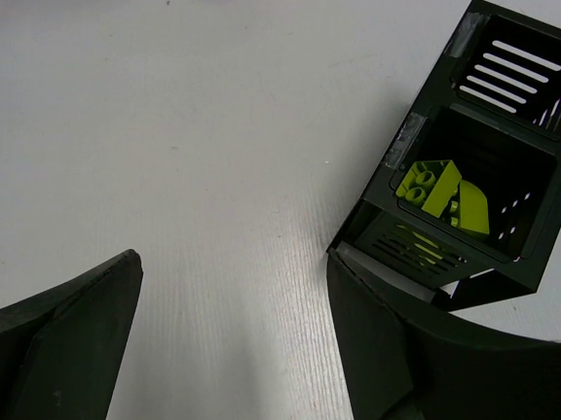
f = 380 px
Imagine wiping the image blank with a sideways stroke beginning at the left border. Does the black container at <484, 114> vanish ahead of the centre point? No
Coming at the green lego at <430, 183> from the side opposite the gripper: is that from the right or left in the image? Right
